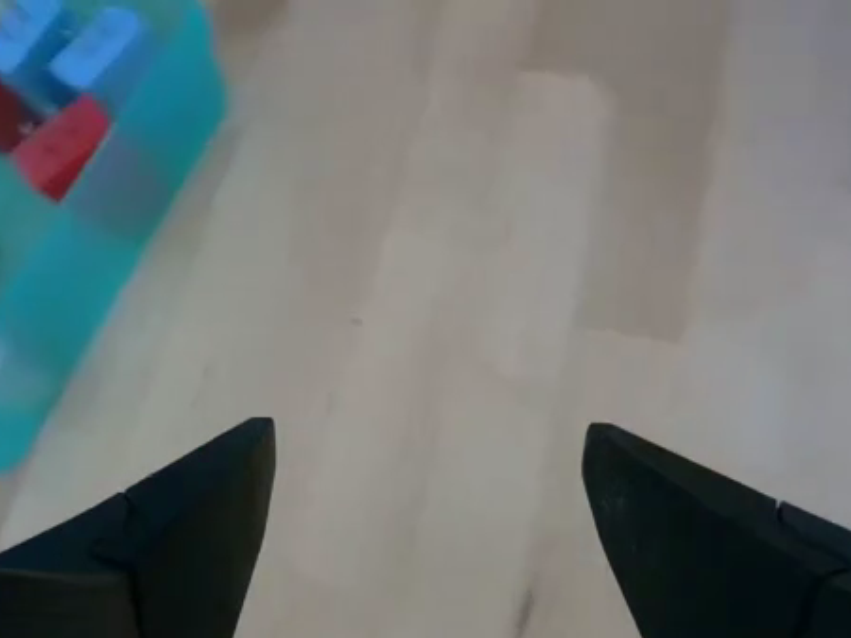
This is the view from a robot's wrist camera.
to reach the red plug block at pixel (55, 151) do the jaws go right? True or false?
false
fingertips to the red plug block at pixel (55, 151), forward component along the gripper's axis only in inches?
7.5
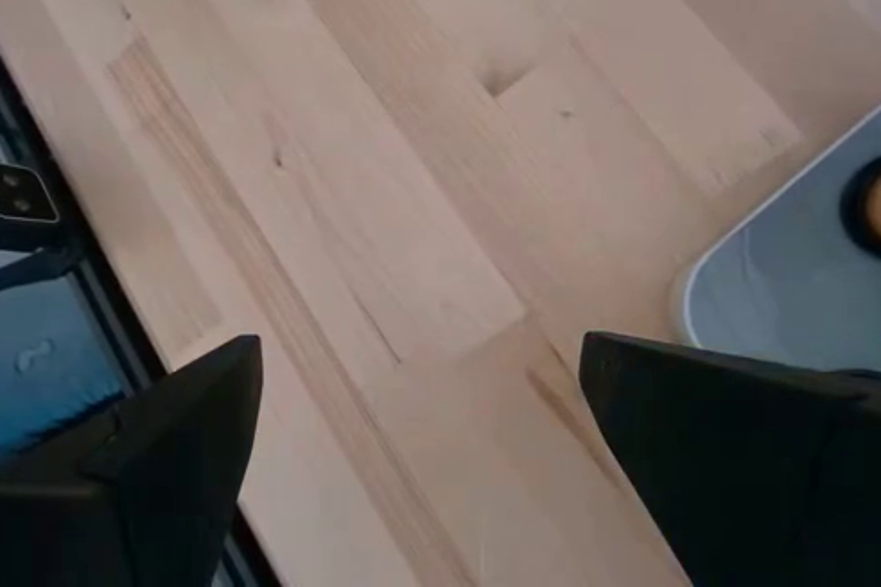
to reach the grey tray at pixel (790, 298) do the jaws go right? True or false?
true
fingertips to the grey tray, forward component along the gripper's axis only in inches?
5.2
